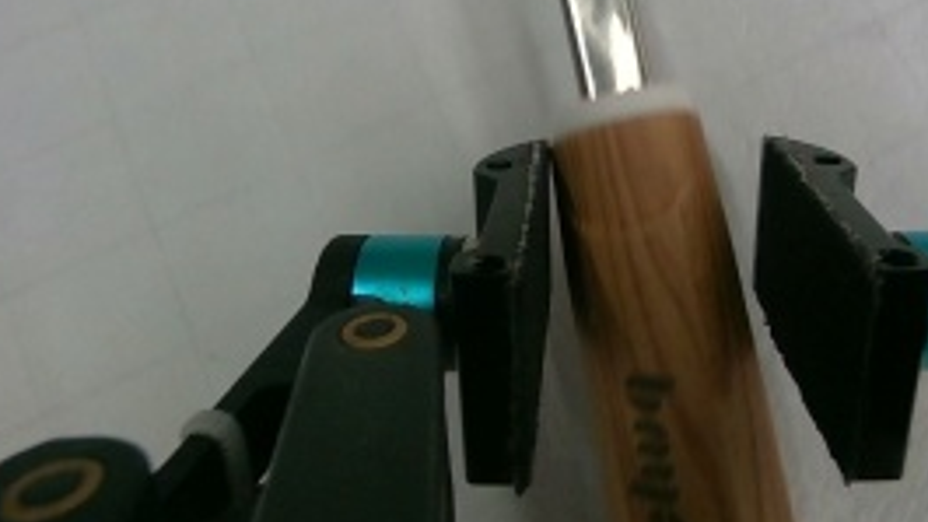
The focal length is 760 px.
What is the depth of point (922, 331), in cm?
6.7
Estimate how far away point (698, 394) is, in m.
0.08
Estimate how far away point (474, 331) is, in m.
0.07
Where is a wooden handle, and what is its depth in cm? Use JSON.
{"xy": [698, 499], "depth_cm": 8.0}
